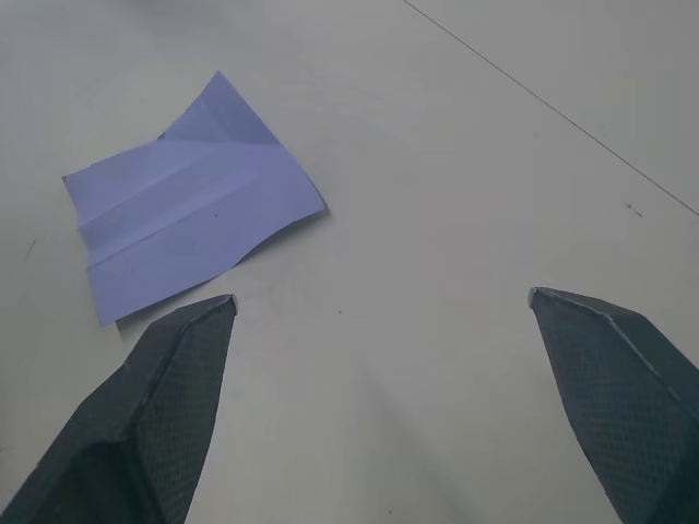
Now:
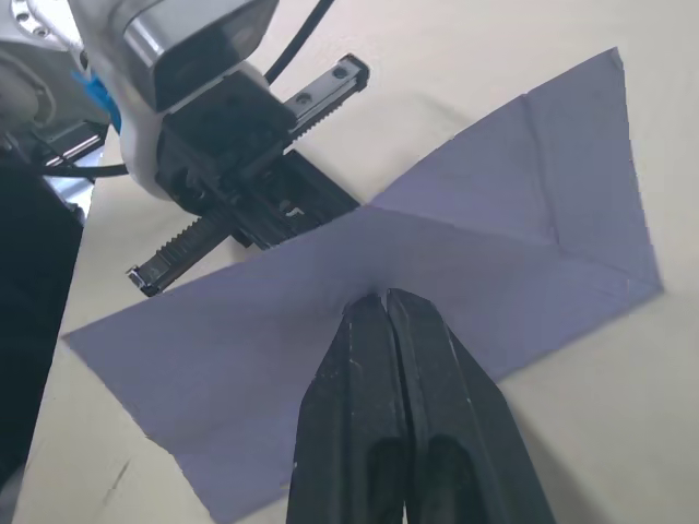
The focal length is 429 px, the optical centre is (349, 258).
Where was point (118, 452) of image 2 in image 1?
[29, 224]
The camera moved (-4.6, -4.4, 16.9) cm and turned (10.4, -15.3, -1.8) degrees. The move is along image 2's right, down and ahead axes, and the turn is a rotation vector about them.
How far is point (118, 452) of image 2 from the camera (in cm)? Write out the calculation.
Match in image 1: (29, 224)
Lens distortion: small
With the camera's turn undone = (29, 224) rotated by (-10.4, 15.3, 1.8) degrees = (181, 295)
Shift in y = 295 - 452 = -157 px
Pixels from centre = 295 - 258 = 37 px
Depth = (focal length * move down - pixels from centre * move ahead) / shift = (429 * (-4.4) - 37 * 16.9) / (-157) = (-1887.6 - 625.3) / (-157) = -2512.9 / (-157) = 16.0 cm
